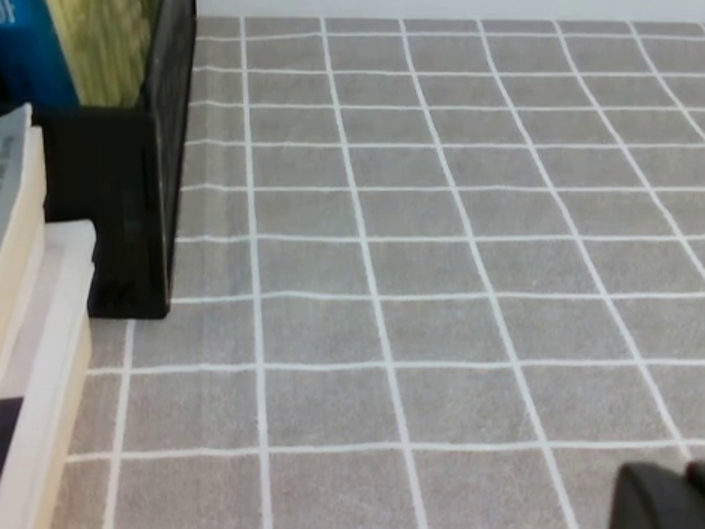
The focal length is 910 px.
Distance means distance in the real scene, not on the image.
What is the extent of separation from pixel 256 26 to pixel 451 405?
0.322 m

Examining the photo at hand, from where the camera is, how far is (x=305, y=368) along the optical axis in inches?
13.47

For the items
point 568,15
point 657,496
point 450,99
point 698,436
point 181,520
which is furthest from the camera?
point 568,15

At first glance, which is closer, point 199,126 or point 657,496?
point 657,496

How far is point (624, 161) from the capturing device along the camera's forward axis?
0.480 meters

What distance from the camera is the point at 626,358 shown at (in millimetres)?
363

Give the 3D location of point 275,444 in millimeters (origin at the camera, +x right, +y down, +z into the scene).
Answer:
(-26, 62, 313)

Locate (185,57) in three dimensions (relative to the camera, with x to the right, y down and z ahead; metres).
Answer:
(-0.086, -0.106, 0.469)

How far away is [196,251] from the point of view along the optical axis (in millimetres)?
391

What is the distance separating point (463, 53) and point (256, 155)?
0.174m

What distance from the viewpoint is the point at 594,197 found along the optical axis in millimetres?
451

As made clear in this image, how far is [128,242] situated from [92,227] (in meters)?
0.014

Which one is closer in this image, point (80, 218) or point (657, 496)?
point (657, 496)

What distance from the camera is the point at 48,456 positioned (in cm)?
25.4

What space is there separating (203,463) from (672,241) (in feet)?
0.807

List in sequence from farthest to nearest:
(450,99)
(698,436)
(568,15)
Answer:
(568,15) > (450,99) > (698,436)

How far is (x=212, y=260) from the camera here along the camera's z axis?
38.7 cm

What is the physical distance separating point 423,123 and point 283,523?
0.878 ft

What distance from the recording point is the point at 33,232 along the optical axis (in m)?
0.289

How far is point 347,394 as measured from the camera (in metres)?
0.334

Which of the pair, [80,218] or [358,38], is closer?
[80,218]

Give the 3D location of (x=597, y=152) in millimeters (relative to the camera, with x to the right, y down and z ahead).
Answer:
(127, -58, 485)

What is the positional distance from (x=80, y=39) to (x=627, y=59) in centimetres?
34.3
